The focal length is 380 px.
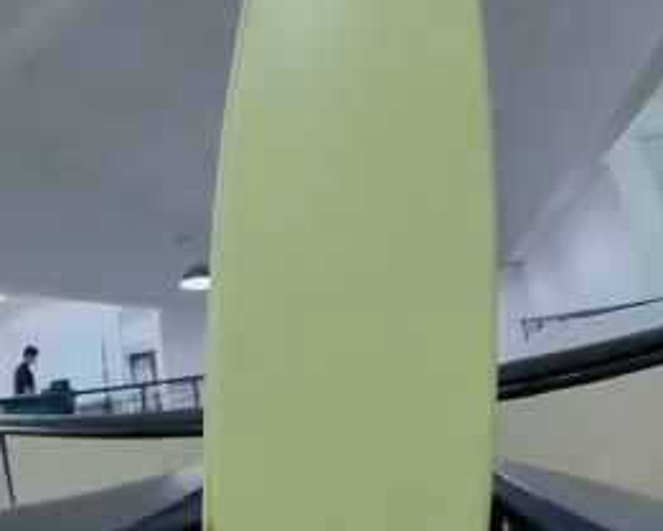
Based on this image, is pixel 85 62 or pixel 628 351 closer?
pixel 628 351

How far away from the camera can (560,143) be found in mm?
2878

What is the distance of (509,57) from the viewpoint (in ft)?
10.36

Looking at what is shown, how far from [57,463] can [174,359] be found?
16.955 feet

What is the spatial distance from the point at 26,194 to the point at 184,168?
5.472 ft

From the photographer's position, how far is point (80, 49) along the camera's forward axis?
239.0cm

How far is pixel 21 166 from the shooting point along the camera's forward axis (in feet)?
10.38

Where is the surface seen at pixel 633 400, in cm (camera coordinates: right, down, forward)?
(37.7, 17.1, 38.2)

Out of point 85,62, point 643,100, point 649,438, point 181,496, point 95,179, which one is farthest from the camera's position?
point 95,179

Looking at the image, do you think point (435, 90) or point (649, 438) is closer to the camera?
point (435, 90)

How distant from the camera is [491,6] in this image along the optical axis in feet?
8.57

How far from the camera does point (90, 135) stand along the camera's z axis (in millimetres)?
3250

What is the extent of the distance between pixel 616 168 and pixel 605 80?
83.6 cm

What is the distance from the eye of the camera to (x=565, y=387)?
16.46 inches

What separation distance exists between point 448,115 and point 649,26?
2.34 m

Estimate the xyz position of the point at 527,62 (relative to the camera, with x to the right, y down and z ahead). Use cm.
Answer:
(172.8, -184.3, 293.6)

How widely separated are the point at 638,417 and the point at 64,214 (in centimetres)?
481.4

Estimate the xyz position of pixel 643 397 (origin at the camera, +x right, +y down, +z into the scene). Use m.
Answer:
(0.391, 0.169, 0.378)

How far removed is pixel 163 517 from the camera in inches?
2.66

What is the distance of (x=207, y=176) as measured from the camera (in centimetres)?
424.7

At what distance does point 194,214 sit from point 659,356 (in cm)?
500.2

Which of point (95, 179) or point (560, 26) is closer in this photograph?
point (560, 26)

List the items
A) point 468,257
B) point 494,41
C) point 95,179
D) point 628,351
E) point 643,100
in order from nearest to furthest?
1. point 468,257
2. point 628,351
3. point 643,100
4. point 494,41
5. point 95,179
